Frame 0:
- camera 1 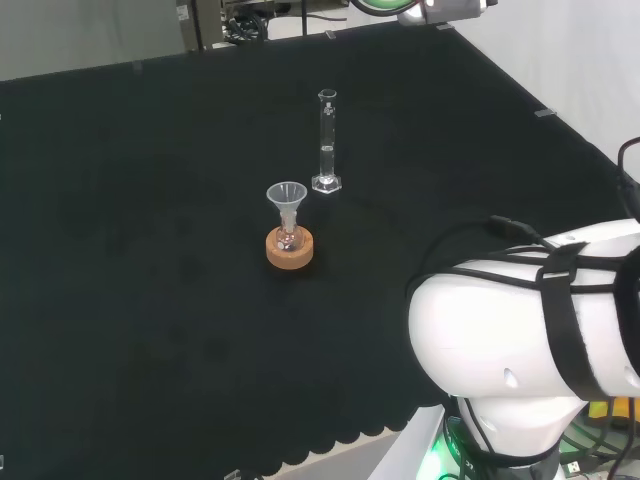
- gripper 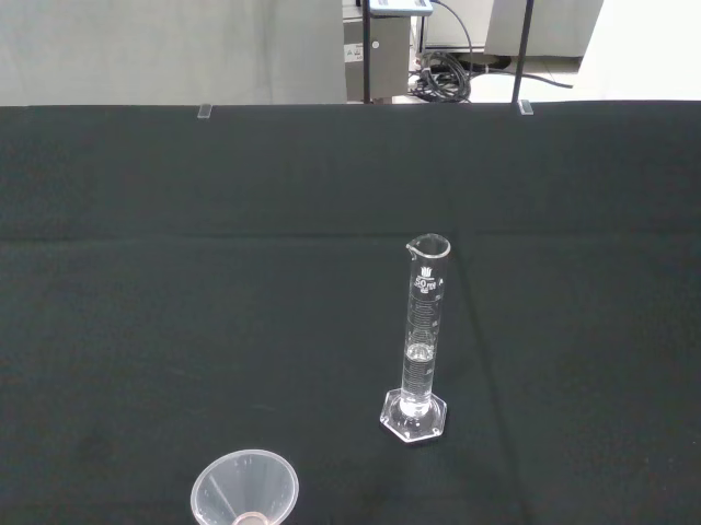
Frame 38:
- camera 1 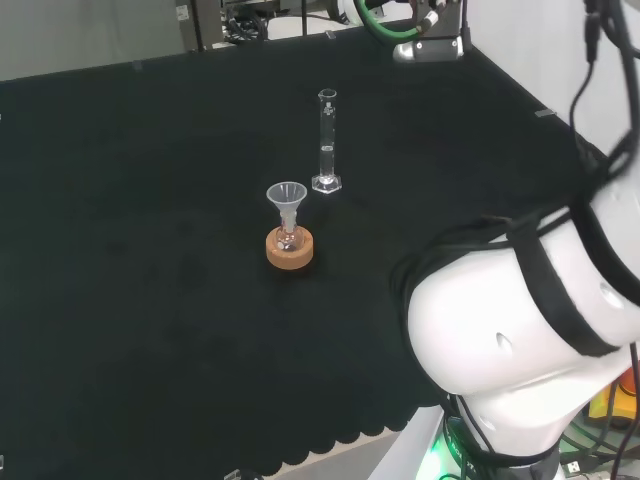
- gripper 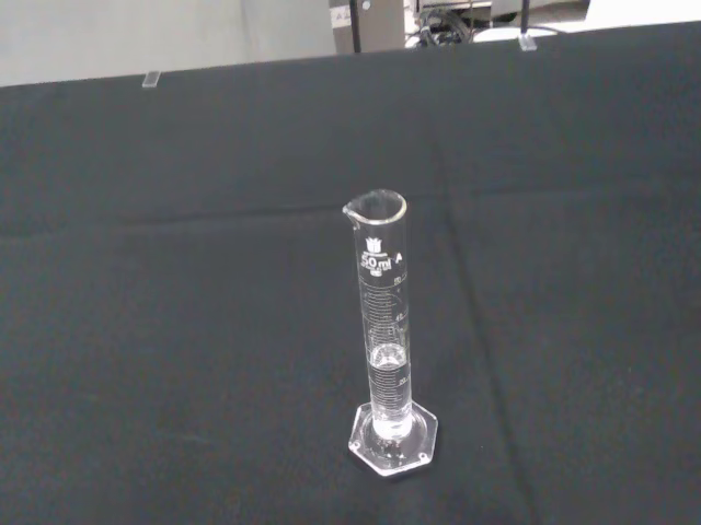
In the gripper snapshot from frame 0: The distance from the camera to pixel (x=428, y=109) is 41.4 inches.
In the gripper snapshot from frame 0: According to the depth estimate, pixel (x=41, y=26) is 75.5 inches from the camera.
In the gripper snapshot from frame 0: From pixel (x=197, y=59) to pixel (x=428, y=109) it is 48.3 inches.
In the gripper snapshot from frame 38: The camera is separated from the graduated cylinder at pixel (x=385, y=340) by 14.8 inches.
